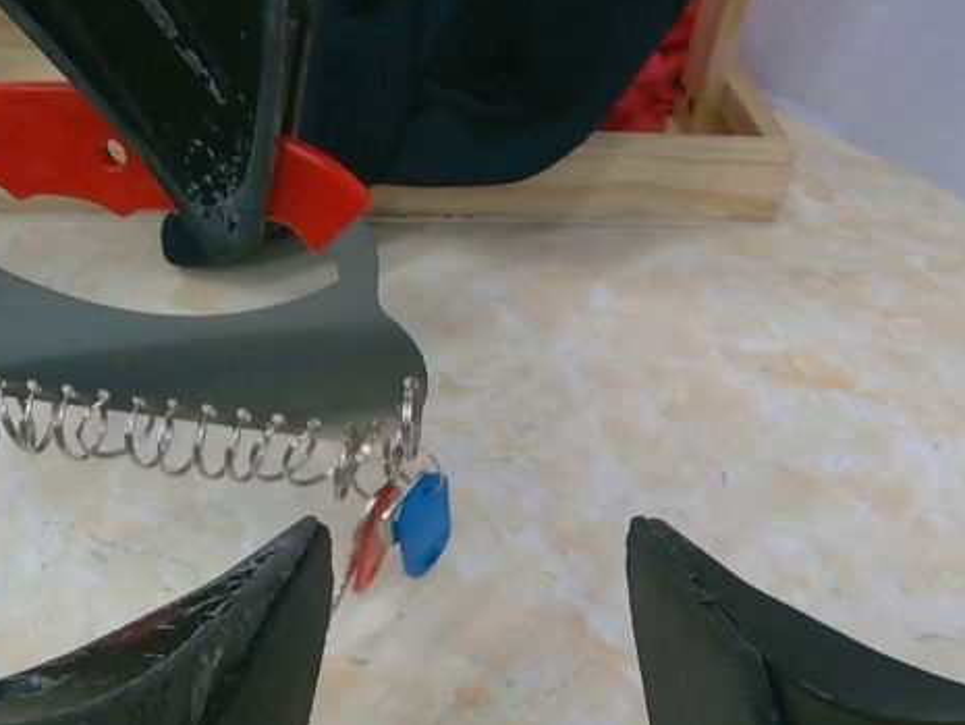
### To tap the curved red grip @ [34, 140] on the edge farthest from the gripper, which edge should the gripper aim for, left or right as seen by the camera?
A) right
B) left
B

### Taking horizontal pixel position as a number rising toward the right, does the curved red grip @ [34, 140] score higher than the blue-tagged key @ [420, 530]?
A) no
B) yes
A

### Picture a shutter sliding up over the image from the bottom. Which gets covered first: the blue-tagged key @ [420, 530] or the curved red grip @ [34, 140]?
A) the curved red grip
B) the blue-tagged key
B

